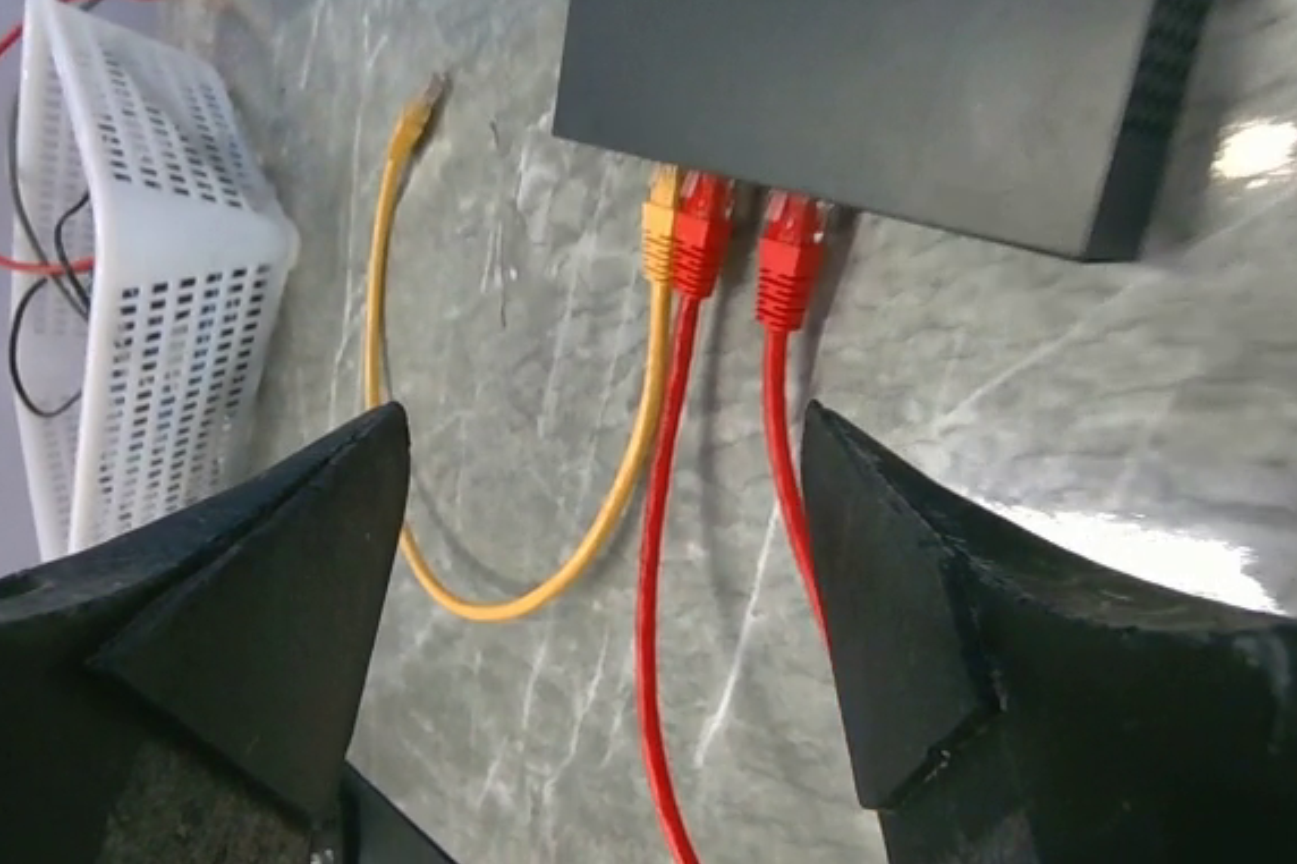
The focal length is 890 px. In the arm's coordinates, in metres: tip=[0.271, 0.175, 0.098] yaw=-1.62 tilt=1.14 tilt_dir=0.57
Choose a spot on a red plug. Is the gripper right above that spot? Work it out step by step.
Red plug: at (701, 221)
Where the gripper would land: (914, 390)
Gap right in the picture ≈ -0.051 m
Gap up in the picture ≈ 0.041 m
Picture right, in the arm's axes = (cos(yaw), sin(yaw)) = (cos(-1.62), sin(-1.62)) = (-0.049, -0.999)
Picture up, in the arm's axes = (-sin(yaw), cos(yaw)) = (0.999, -0.049)
Move = gap right × picture right + gap up × picture up = -0.051 × (-0.049, -0.999) + 0.041 × (0.999, -0.049) = (0.043, 0.049) m
Target = tip + move = (0.271, 0.175) + (0.043, 0.049) = (0.314, 0.224) m
Length of the move = √(0.043² + 0.049²) = 0.065 m
Lined up (within 0.02 m)? 0.065 ≥ 0.02, so no
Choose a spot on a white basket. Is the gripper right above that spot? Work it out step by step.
White basket: at (128, 119)
Where the gripper would land: (914, 390)
Gap right in the picture ≈ -0.405 m
Gap up in the picture ≈ 0.109 m
Picture right, in the arm's axes = (cos(yaw), sin(yaw)) = (cos(-1.62), sin(-1.62)) = (-0.049, -0.999)
Picture up, in the arm's axes = (-sin(yaw), cos(yaw)) = (0.999, -0.049)
Move = gap right × picture right + gap up × picture up = -0.405 × (-0.049, -0.999) + 0.109 × (0.999, -0.049) = (0.129, 0.399) m
Target = tip + move = (0.271, 0.175) + (0.129, 0.399) = (0.400, 0.574) m
Length of the move = √(0.129² + 0.399²) = 0.419 m
Lined up (within 0.02 m)? 0.419 ≥ 0.02, so no
